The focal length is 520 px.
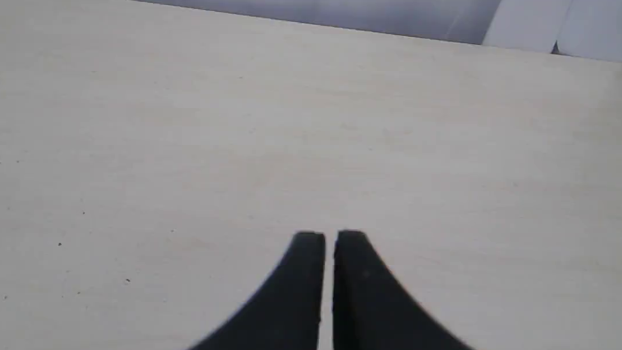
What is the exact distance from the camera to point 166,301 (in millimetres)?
301

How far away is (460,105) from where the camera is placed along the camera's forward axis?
1.781 feet

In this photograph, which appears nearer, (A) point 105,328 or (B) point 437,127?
(A) point 105,328

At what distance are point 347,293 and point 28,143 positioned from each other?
378 mm

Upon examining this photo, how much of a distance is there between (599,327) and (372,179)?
18.5cm

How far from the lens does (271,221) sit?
36.4cm

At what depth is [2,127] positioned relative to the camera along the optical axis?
405 millimetres

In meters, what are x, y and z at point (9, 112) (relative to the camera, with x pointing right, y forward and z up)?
(-0.243, 0.422, 0.051)

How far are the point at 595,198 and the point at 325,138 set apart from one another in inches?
9.36

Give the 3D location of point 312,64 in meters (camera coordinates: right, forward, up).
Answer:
(0.002, 0.570, 0.122)

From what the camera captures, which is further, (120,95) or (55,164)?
(120,95)

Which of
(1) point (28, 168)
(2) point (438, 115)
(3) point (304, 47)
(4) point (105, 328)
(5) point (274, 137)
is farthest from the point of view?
(3) point (304, 47)

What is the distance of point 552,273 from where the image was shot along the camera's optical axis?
0.363 m

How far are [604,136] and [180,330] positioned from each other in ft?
1.536

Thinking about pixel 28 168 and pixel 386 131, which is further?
pixel 386 131

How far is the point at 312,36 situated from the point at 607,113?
1.159 feet

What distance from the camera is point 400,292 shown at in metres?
0.088

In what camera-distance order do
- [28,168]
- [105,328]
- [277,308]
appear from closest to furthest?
[277,308], [105,328], [28,168]

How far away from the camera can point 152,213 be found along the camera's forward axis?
354 mm

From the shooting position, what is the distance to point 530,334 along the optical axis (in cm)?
31.8

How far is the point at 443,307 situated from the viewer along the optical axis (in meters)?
0.325

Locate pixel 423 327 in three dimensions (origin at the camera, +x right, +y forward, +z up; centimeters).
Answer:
(1.6, 7.7, -2.2)

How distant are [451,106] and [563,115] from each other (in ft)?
0.428
